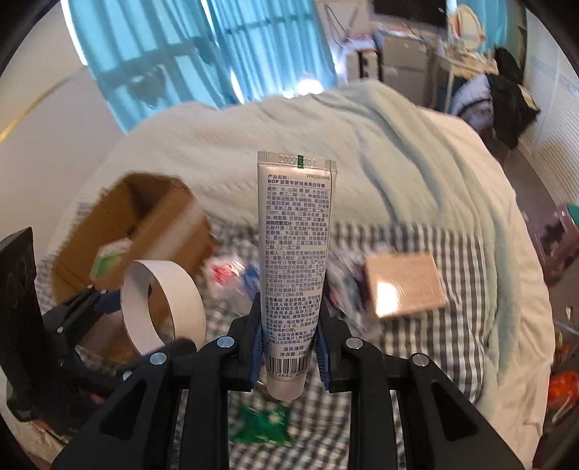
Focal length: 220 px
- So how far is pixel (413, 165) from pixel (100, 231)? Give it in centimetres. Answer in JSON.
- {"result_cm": 64.0}
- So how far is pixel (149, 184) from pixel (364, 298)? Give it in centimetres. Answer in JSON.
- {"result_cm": 37.9}
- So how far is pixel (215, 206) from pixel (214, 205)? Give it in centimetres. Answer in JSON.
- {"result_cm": 0.4}
